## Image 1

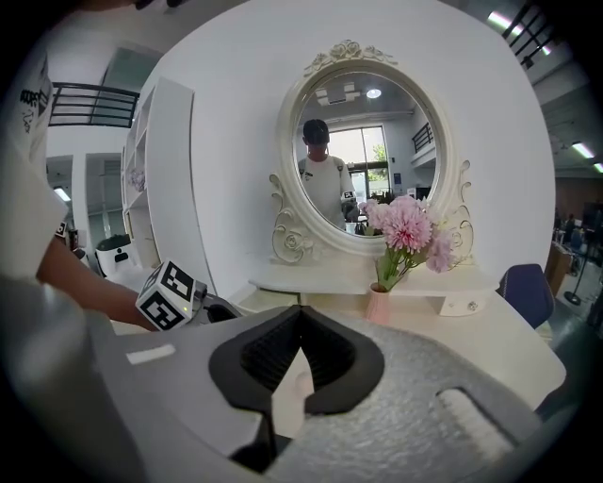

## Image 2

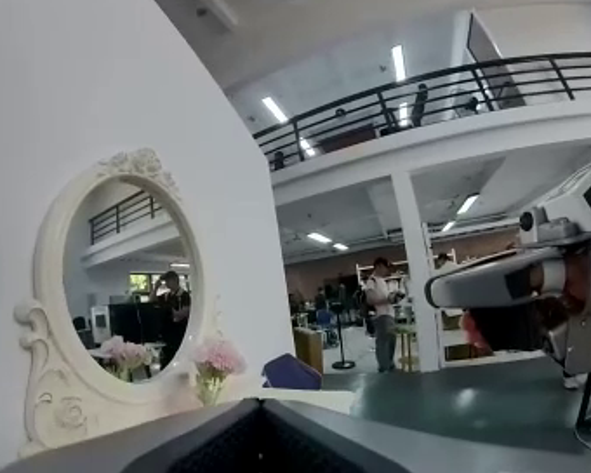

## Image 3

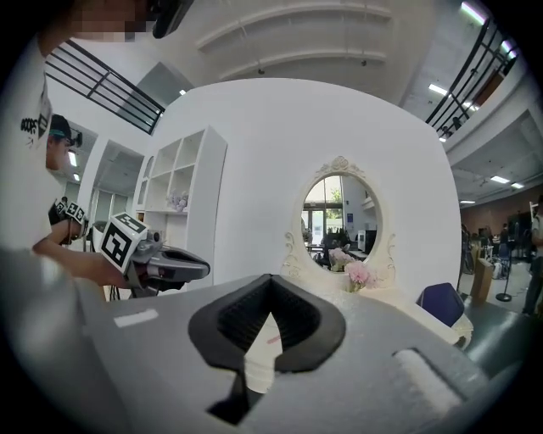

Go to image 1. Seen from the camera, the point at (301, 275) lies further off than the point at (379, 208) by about two hundred thirty-nine millimetres.
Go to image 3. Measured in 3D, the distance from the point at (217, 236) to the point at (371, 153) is one thousand one hundred eighty-seven millimetres.
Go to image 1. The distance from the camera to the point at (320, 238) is four hundred thirty-one millimetres.
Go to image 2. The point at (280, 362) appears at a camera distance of one thousand two hundred twenty-four millimetres.
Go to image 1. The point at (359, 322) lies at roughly seventy-six millimetres from the camera.
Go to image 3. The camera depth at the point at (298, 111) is eight hundred thirty-two millimetres.
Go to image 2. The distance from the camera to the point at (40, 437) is two hundred fifty-nine millimetres.
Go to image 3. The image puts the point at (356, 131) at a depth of six hundred eighty-one millimetres.
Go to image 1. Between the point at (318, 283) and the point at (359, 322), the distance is three hundred ten millimetres.
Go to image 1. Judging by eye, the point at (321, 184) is four hundred thirty-two millimetres from the camera.
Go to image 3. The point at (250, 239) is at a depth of eight hundred fourteen millimetres.
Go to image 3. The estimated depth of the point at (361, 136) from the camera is six hundred sixty-eight millimetres.
